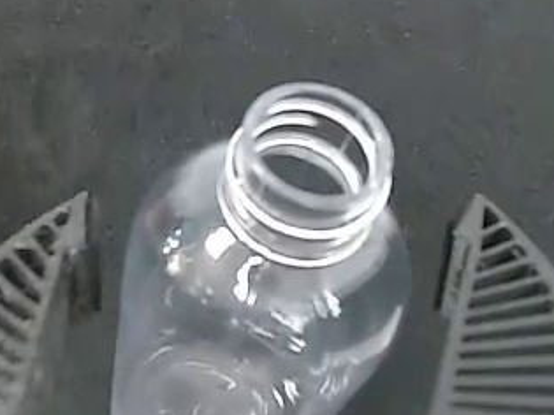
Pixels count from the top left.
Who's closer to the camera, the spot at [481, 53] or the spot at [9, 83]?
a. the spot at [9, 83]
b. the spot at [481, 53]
a
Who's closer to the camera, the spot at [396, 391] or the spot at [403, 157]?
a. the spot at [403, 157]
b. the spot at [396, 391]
b
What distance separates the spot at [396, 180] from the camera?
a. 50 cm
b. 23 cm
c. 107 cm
b
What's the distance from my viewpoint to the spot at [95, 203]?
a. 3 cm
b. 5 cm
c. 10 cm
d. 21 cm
d
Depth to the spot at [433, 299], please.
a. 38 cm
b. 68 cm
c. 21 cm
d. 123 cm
c
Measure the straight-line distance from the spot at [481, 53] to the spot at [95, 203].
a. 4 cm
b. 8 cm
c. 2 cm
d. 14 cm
d
